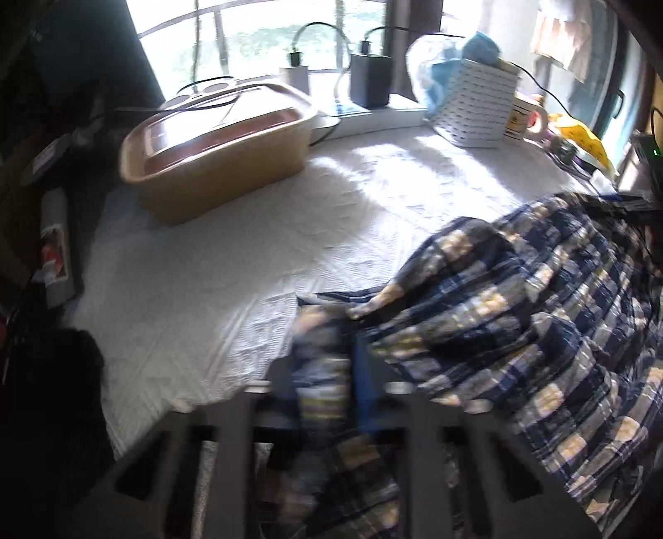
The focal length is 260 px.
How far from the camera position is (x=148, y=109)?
172 mm

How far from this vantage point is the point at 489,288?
113mm

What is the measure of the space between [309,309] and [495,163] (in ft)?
0.931

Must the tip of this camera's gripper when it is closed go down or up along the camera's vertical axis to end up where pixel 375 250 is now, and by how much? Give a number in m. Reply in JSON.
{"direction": "up", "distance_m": 0.050}

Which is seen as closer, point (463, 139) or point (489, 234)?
point (489, 234)

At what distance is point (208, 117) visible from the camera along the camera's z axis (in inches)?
6.32

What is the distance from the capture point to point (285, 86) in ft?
0.647

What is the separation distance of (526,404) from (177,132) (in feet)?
0.937

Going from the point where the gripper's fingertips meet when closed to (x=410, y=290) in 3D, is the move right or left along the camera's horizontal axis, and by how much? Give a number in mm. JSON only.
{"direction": "right", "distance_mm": 43}

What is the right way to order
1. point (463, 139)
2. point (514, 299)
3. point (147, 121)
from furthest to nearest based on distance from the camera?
point (463, 139) → point (147, 121) → point (514, 299)

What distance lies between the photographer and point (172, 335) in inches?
4.99

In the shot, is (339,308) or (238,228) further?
(238,228)

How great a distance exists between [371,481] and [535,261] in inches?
7.06

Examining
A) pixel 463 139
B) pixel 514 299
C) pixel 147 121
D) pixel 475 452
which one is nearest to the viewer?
pixel 475 452

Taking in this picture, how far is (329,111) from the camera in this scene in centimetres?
24.2

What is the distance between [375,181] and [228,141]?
0.405 feet

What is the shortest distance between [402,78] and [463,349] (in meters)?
0.386

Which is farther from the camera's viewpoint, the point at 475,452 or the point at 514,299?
the point at 514,299

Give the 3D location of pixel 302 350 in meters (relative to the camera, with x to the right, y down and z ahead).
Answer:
(-0.011, 0.033, 0.107)

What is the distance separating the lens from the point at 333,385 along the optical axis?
97mm

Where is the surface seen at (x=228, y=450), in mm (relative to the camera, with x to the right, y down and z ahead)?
(-27, 47, 52)

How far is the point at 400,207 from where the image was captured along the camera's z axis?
0.188 m

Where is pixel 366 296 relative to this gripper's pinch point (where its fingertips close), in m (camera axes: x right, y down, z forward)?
(0.021, -0.022, 0.013)

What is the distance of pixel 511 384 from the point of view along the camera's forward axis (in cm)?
9.4

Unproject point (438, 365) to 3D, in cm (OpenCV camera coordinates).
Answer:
(5.5, 4.6, 11.4)

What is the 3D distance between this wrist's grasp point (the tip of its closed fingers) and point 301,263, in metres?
0.053

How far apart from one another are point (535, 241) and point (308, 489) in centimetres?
22.0
